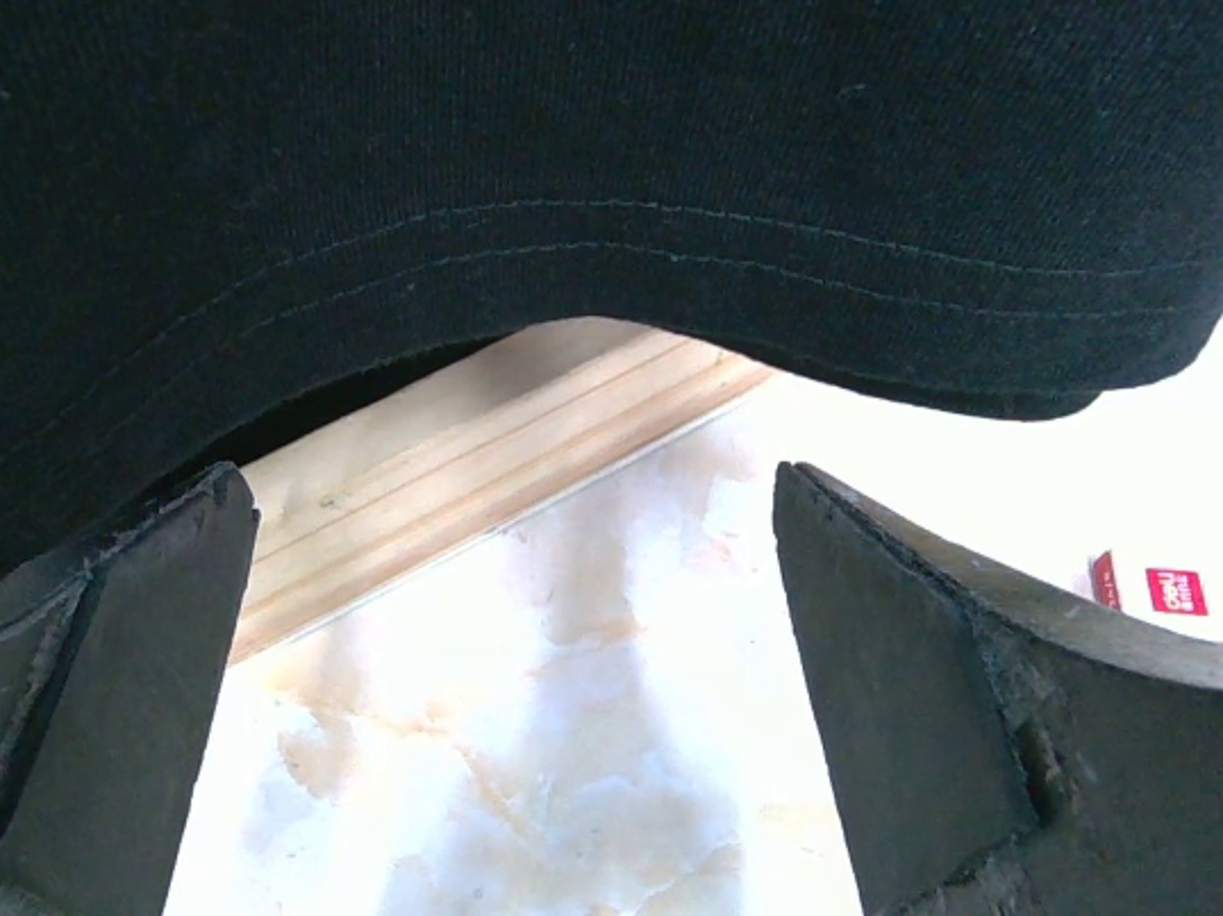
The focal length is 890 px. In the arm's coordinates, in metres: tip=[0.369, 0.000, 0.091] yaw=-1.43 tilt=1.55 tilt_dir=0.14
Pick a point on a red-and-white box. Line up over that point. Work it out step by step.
Red-and-white box: pixel (1160, 592)
Going straight down, the gripper lands at: (557, 660)
Error right in the picture ≈ 0.132 m
Error up in the picture ≈ 0.005 m
Picture right, in the arm's axes = (cos(yaw), sin(yaw)) = (cos(-1.43), sin(-1.43)) = (0.140, -0.990)
Picture up, in the arm's axes = (-sin(yaw), cos(yaw)) = (0.990, 0.140)
Move = error right × picture right + error up × picture up = 0.132 × (0.140, -0.990) + 0.005 × (0.990, 0.140) = (0.023, -0.130) m
Goal = tip + move = (0.369, 0.000) + (0.023, -0.130) = (0.392, -0.130) m
Distance to move = √(0.023² + (-0.130)²) = 0.132 m
Lined up already (within 0.02 m)? 0.132 ≥ 0.02, so no
